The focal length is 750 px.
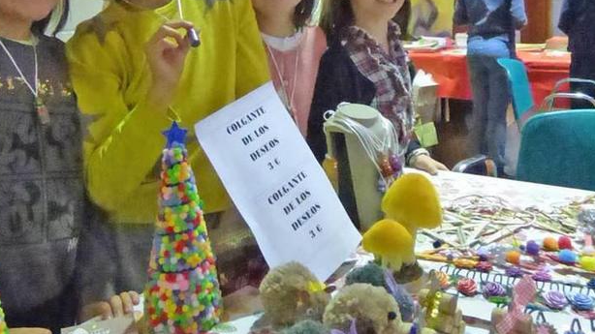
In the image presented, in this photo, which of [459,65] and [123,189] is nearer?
[123,189]

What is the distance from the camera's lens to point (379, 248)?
35.5 inches

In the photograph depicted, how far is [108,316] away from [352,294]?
298 millimetres

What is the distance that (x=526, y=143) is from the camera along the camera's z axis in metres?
1.81

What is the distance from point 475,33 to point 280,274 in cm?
296

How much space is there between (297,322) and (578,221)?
606mm

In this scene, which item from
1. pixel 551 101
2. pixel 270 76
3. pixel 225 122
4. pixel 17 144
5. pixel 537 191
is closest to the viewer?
pixel 17 144

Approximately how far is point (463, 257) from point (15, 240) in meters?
0.60

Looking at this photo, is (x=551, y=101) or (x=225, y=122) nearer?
(x=225, y=122)

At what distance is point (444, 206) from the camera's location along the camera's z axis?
4.16 feet

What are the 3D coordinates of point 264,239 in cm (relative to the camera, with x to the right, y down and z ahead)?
(-4, 9, 90)

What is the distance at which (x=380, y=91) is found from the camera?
1.26m

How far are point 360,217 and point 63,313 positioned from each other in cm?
45

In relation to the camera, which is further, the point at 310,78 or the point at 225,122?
the point at 310,78

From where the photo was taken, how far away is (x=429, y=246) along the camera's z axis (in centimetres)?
110

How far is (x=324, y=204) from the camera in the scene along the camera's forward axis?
993mm

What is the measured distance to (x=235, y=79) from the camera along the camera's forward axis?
101 cm

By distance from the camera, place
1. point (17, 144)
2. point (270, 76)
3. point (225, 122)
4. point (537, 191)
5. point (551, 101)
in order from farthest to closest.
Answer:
point (551, 101) → point (537, 191) → point (270, 76) → point (225, 122) → point (17, 144)

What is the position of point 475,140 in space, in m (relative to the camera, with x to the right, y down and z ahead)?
(0.80, -0.12, 3.44)

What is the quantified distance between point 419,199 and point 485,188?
0.47 metres

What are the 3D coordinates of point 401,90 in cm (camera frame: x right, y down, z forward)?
(18, -13, 130)

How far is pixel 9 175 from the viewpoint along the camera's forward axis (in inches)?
29.0

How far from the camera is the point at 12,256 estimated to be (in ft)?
2.48
